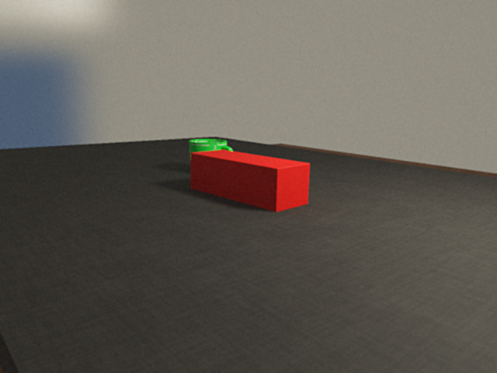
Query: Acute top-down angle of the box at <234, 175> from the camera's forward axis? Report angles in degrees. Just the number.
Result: 44
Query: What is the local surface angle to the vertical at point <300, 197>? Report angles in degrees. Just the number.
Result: 0
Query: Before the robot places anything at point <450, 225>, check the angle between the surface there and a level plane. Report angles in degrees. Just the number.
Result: 0
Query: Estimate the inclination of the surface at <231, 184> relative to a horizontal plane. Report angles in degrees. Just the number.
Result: 90
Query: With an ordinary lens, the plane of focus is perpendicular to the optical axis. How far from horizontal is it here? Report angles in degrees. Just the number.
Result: 78
